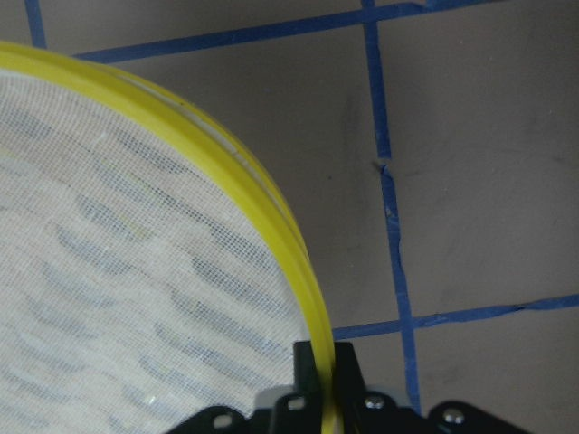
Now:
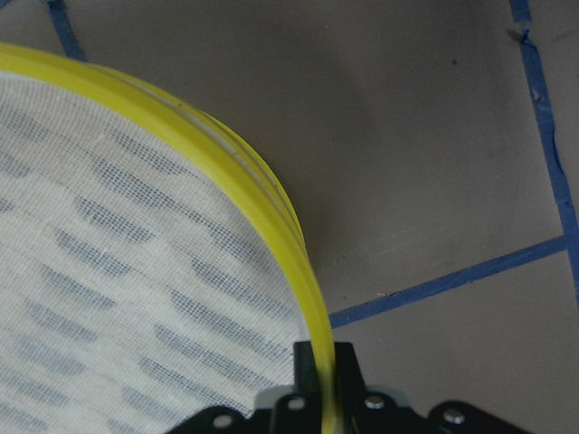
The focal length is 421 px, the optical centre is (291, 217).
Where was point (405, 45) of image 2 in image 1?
[295, 159]
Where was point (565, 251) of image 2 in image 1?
[399, 332]
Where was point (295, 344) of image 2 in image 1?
moved
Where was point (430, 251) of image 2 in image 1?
hidden
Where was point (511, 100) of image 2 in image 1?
[369, 212]
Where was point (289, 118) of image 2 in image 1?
hidden
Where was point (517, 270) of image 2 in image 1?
[360, 340]
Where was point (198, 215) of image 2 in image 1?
moved
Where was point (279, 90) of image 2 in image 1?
hidden
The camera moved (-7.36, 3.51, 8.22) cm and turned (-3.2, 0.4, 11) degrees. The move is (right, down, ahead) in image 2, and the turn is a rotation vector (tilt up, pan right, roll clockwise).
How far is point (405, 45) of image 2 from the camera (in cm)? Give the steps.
In image 1: (295, 159)
Lens distortion: small
Without the rotation = (295, 159) rotated by (3.2, -0.4, -11) degrees = (279, 136)
Disparity in x = 279 - 405 = -126 px
Pixels from centre = 279 - 291 = -12 px
Depth = (focal length * move right - pixels from centre * move ahead) / disparity = (421 * (-7.36) - (-12) * 8.22) / (-126) = (-3098.56 - (-98.64)) / (-126) = -2999.92 / (-126) = 23.8 cm
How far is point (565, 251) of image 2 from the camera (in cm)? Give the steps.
In image 1: (399, 332)
Lens distortion: small
Without the rotation = (399, 332) rotated by (3.2, -0.4, -11) degrees = (412, 285)
Disparity in x = 412 - 565 = -153 px
Pixels from centre = 412 - 291 = 121 px
Depth = (focal length * move right - pixels from centre * move ahead) / disparity = (421 * (-7.36) - 121 * 8.22) / (-153) = (-3098.56 - 994.62) / (-153) = -4093.18 / (-153) = 26.8 cm
